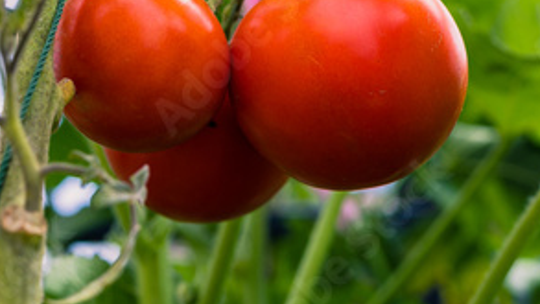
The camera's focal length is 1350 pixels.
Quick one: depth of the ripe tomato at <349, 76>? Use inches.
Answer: approx. 16.3 inches
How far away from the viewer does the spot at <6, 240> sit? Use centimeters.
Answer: approx. 32.8 centimeters
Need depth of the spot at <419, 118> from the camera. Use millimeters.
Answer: approx. 419 millimeters
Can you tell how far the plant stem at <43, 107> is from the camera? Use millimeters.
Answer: approx. 359 millimeters
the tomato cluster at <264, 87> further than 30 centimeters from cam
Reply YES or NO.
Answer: YES
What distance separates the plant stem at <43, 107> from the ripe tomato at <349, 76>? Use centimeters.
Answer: approx. 10.0 centimeters
